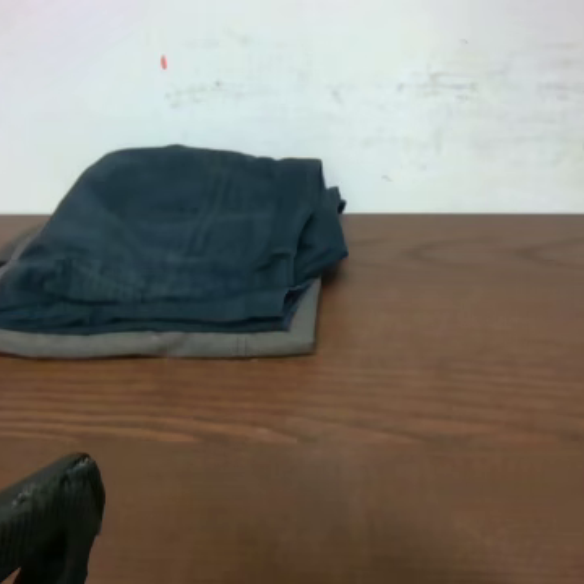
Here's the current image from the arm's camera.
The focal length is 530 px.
To bring the tool in line with the black garment at pixel [184, 244], nudge it left.
Ignoring sideways offset, the black garment at pixel [184, 244] is ahead of the fingertips along the approach axis by 13.7 inches.
